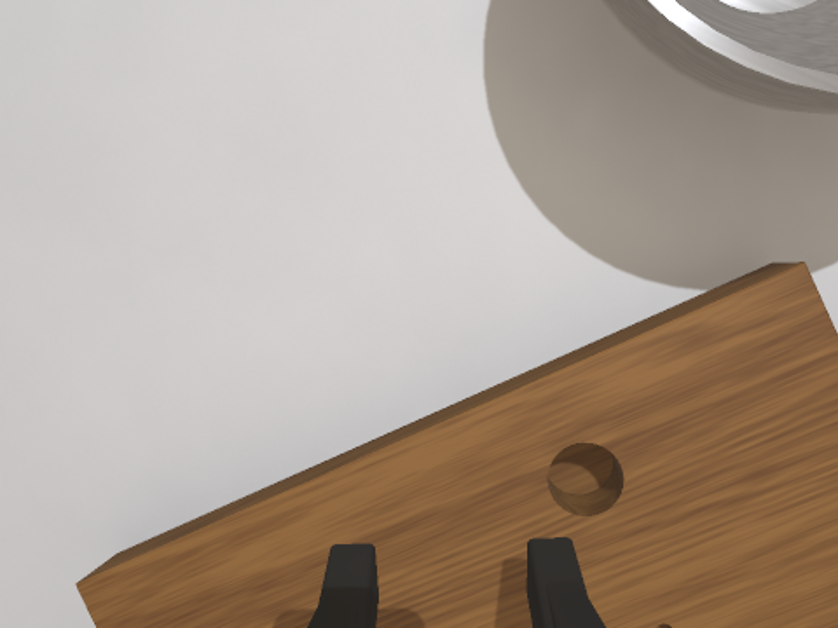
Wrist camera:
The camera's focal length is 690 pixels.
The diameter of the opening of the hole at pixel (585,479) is 1.8 centimetres.
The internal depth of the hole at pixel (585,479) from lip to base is 1.6 centimetres.
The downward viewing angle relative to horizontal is 82°.
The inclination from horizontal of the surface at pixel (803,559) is 0°.
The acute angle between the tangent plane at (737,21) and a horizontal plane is 36°.
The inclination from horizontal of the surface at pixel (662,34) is 88°.
